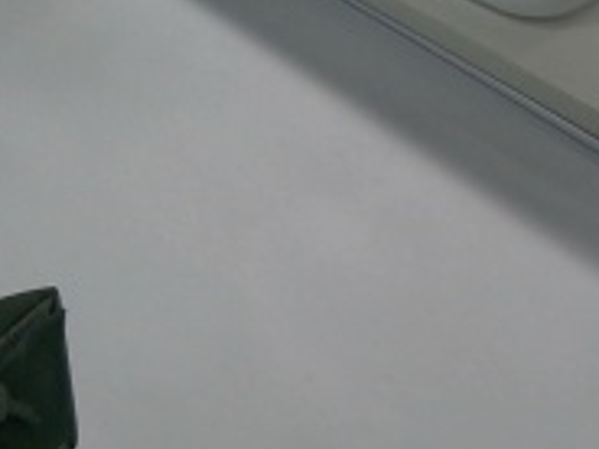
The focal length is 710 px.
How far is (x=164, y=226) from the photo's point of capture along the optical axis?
226 millimetres

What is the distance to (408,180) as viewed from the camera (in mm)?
235

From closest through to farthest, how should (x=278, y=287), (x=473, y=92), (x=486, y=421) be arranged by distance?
1. (x=486, y=421)
2. (x=278, y=287)
3. (x=473, y=92)

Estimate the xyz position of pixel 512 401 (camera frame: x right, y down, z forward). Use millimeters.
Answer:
(57, 47, 182)

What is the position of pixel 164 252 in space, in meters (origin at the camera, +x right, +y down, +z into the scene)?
(-0.040, 0.009, 0.219)

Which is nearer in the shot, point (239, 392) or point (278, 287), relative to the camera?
point (239, 392)

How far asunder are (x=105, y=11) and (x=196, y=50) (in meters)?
0.047

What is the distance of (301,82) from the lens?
270 mm

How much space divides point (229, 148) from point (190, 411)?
9.8 cm

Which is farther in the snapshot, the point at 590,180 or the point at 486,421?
the point at 590,180

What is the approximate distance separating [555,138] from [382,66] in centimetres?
7.1

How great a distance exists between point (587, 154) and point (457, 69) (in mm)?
61

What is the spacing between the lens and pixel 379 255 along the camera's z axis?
0.215m

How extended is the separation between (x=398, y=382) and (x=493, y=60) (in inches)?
5.06

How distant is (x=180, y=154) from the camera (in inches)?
9.70

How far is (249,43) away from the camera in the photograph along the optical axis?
28.6 centimetres

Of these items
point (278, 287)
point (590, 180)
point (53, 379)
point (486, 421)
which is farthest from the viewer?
point (590, 180)

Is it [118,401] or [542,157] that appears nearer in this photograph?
[118,401]

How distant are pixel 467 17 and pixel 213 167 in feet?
0.362

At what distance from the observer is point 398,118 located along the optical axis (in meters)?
0.255

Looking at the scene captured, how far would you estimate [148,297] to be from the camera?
0.208m

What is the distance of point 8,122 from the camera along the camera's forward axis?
258 mm

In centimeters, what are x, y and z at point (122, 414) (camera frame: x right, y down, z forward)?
(-4.6, 4.9, 18.4)
